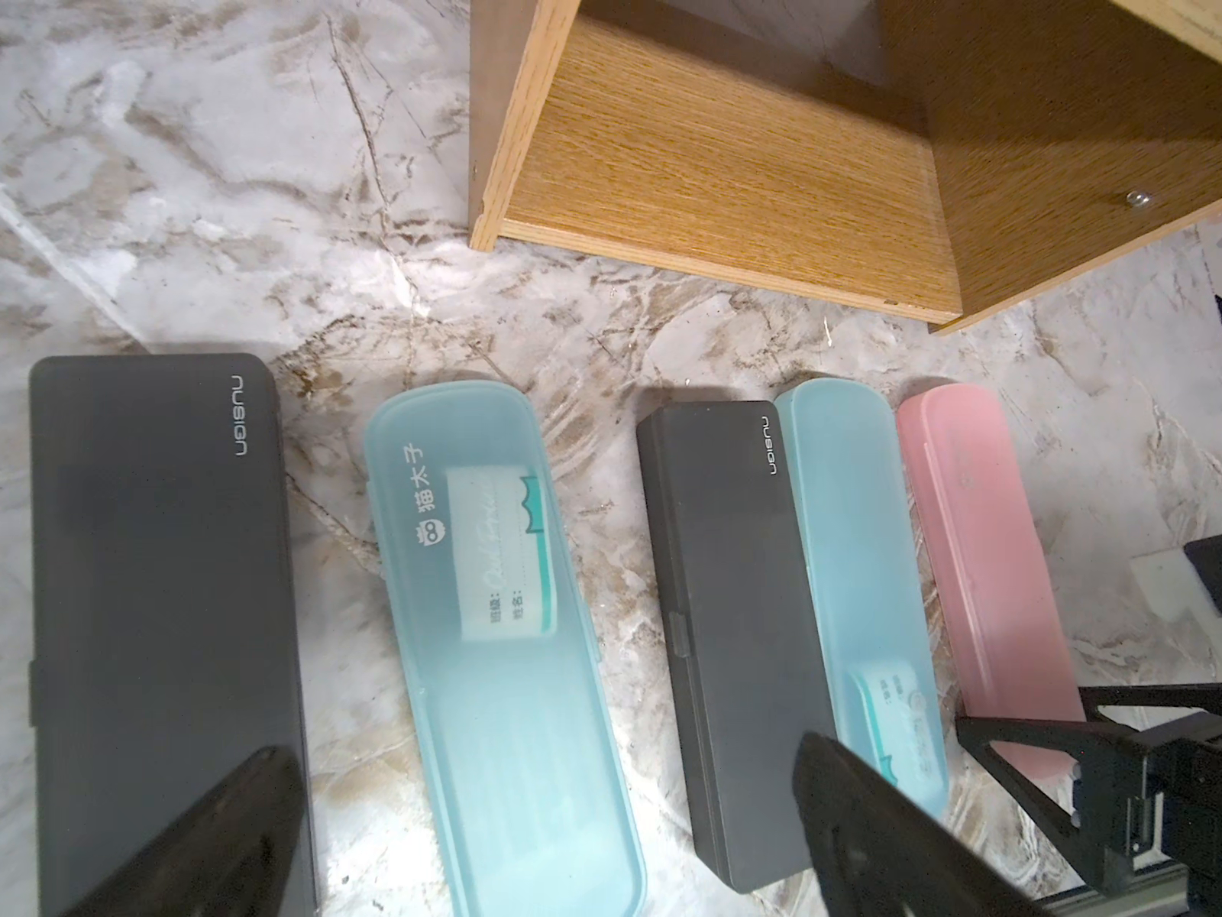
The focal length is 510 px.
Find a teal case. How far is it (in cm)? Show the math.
Position in the image: (493, 628)
Edges: (405, 677), (594, 637)
Size in pixels = √((594 - 405)² + (677 - 637)²) = 193 px
Real size ≈ 7.6 cm
Distance = focal length × real size / size in pixels = 510 × 7.6 / 193 = 20.1 cm
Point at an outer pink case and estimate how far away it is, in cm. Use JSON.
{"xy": [982, 542], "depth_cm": 29.7}
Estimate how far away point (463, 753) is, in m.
0.190
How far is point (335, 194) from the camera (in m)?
0.230
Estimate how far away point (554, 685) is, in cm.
20.5
